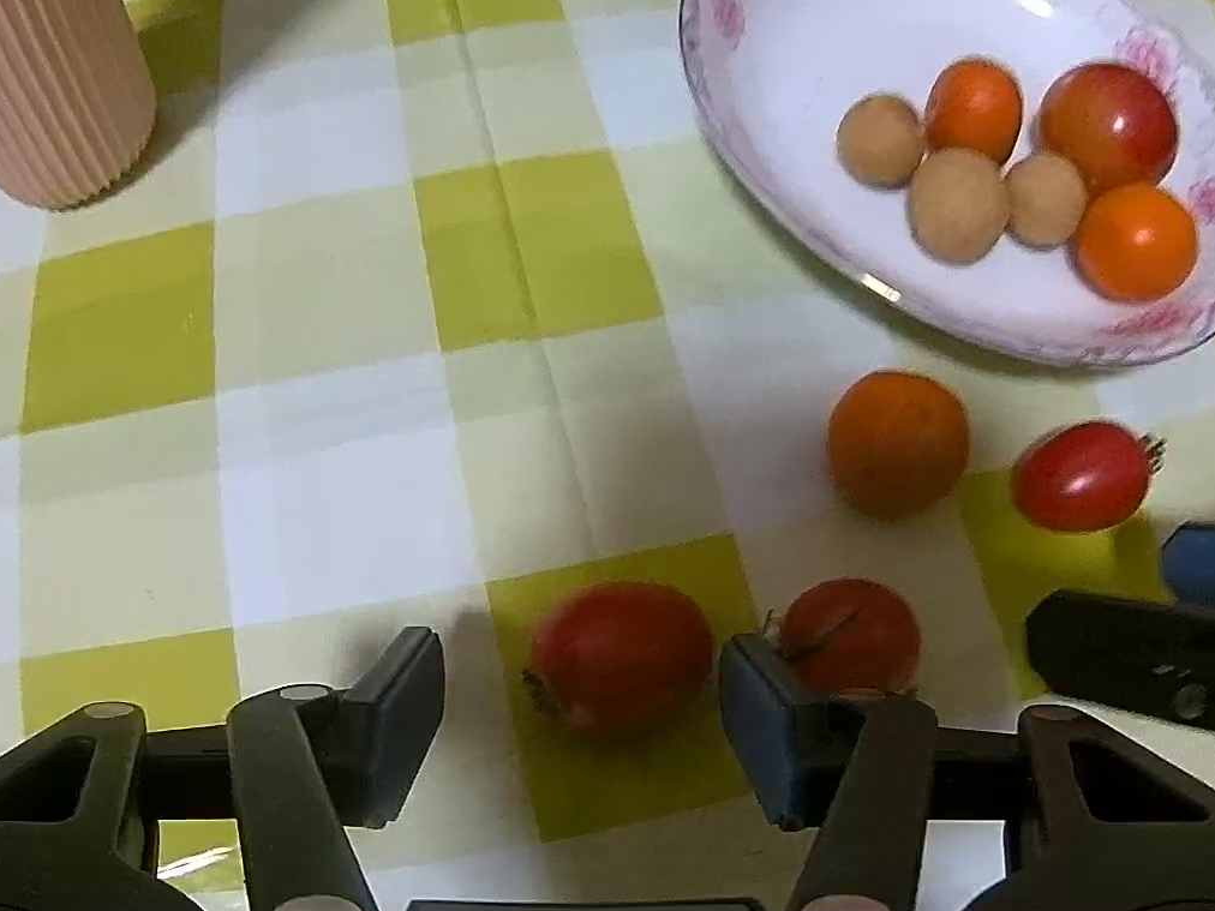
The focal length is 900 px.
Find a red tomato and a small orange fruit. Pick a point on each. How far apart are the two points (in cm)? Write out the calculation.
Red tomato: at (620, 655), depth ~ 15.9 cm
Small orange fruit: at (899, 429), depth ~ 18.3 cm
Difference across the image ~ 7.3 cm
Depth difference = 18.3 - 15.9 = 2.4 cm
Total distance = sqrt(difference across the image**2 + depth difference**2) = sqrt(7.3**2 + 2.4**2) = 7.7 cm
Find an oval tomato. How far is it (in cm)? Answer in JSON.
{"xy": [845, 634], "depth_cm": 16.7}
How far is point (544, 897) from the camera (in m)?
0.161
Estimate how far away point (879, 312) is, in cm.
22.2
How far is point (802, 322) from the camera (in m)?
0.219
